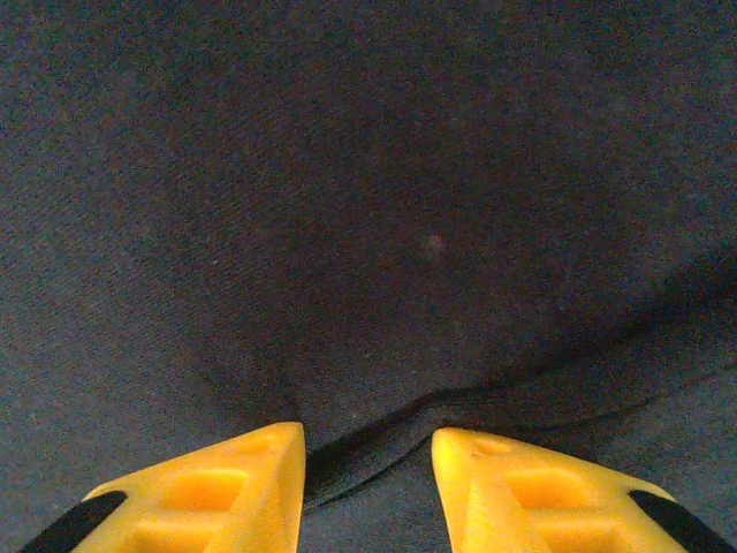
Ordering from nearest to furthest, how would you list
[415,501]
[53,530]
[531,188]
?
1. [53,530]
2. [531,188]
3. [415,501]

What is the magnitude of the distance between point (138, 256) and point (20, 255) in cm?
2.3

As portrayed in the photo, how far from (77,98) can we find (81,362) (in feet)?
0.17

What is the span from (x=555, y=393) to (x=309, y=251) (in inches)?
2.15

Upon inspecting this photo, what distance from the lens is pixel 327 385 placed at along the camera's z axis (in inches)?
3.61

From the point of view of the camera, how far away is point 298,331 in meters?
0.08

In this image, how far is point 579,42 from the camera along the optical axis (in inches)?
2.49

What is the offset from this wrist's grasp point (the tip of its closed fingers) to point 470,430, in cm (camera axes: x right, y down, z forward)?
(1.8, -0.5, -0.6)

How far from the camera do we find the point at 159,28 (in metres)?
0.06

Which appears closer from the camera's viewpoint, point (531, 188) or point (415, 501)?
point (531, 188)

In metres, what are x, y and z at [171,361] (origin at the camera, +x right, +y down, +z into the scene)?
(-0.039, 0.017, 0.087)

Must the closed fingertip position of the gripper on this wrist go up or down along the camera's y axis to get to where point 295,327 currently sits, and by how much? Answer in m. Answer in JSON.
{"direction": "up", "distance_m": 0.025}

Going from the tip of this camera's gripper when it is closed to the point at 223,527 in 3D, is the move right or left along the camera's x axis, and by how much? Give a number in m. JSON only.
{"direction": "left", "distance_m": 0.019}

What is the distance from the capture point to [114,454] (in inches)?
3.83

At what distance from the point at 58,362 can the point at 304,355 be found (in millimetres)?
50

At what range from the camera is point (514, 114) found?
0.07 meters

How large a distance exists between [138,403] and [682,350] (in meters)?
0.11

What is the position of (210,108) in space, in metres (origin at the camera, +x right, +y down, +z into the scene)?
(-0.026, -0.026, 0.071)

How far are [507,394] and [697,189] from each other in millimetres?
49

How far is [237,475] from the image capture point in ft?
0.23

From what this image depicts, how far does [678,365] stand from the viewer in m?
0.08

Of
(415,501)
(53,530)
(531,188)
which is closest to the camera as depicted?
(53,530)

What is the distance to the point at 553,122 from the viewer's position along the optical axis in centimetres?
6.8

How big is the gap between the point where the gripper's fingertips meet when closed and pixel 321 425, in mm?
12

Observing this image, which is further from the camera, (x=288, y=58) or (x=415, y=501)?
(x=415, y=501)

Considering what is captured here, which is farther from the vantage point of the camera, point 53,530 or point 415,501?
point 415,501

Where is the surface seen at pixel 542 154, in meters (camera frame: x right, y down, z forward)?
(0.027, -0.019, 0.071)
